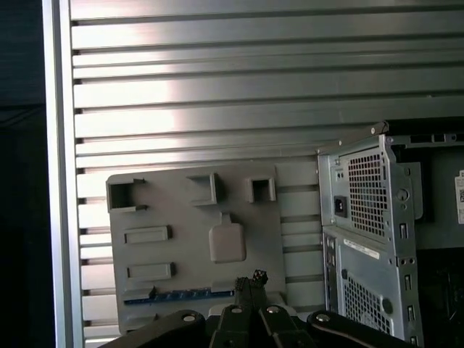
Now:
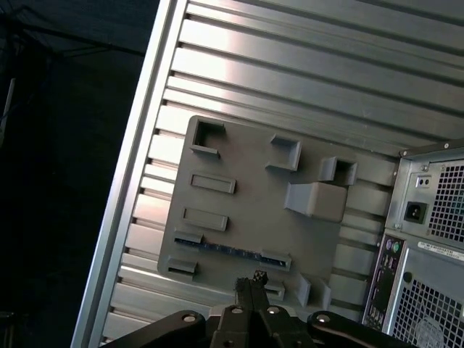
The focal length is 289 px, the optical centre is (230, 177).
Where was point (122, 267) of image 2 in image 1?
[86, 342]
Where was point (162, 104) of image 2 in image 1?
[77, 173]
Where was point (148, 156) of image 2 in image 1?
[79, 227]
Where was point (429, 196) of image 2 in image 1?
[346, 189]
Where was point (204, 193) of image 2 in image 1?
[142, 247]
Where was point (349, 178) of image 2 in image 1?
[269, 194]
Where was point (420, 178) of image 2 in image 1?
[337, 172]
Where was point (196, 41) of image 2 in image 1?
[94, 103]
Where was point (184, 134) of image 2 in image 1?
[105, 197]
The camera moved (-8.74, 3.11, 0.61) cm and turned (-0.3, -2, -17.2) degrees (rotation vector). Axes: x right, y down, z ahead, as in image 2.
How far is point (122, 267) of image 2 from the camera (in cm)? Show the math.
Same point in image 1: (86, 342)
Lens distortion: small
Without the rotation = (86, 342) rotated by (0.3, 2, 17.2) degrees = (58, 290)
Disparity in x = 58 - 122 = -64 px
Pixels from centre = 58 - 230 = -172 px
Depth = (focal length × move right - pixels from centre × move ahead) / disparity = (289 × (-8.74) - (-172) × 0.61) / (-64) = (-2525.86 - (-104.92)) / (-64) = -2420.94 / (-64) = 37.8 cm
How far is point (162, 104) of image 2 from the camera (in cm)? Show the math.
Same point in image 1: (77, 173)
Lens distortion: small
Without the rotation = (77, 173) rotated by (0.3, 2, 17.2) degrees = (98, 129)
Disparity in x = 98 - 162 = -64 px
Pixels from centre = 98 - 230 = -132 px
Depth = (focal length × move right - pixels from centre × move ahead) / disparity = (289 × (-8.74) - (-132) × 0.61) / (-64) = (-2525.86 - (-80.52)) / (-64) = -2445.34 / (-64) = 38.2 cm
